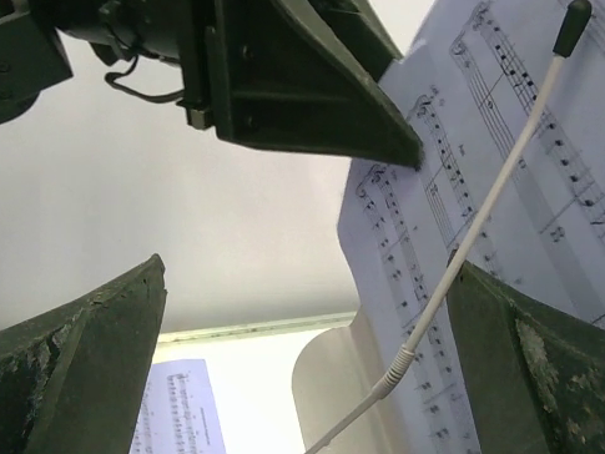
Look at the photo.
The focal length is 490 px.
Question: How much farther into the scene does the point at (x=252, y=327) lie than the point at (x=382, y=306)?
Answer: 61.5 centimeters

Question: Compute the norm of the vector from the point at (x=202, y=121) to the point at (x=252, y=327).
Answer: 65.9 centimeters

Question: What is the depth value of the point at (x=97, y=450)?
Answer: 10.8 centimeters

